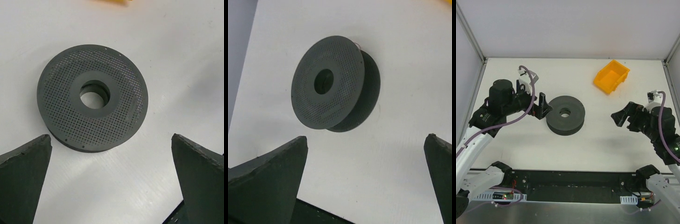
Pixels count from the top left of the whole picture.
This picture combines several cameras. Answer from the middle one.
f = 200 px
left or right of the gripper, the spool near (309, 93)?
left
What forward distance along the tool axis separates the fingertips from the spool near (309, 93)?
22.5 cm
